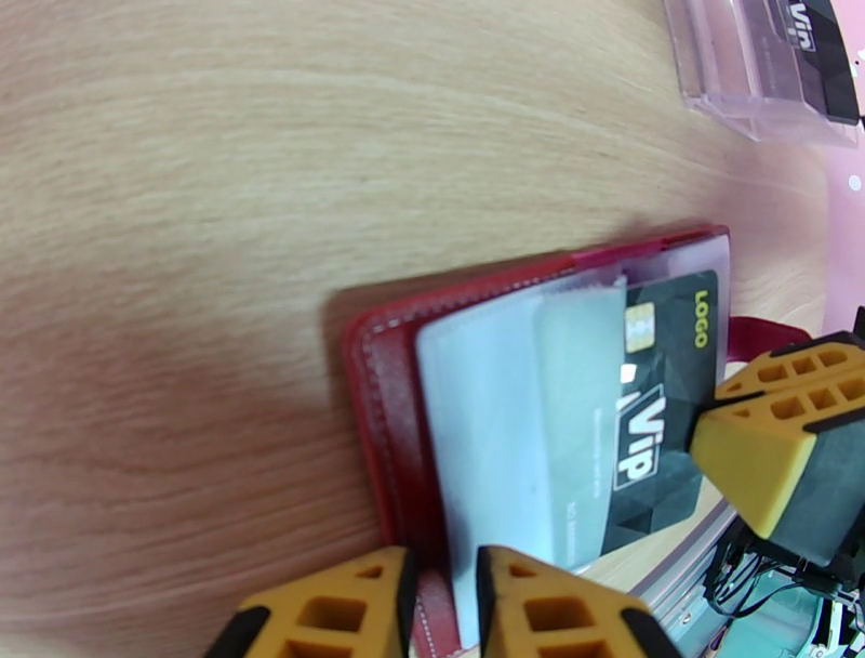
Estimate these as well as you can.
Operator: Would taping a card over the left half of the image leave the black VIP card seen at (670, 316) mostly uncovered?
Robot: Yes
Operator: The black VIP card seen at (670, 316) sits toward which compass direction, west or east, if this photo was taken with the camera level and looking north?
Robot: East
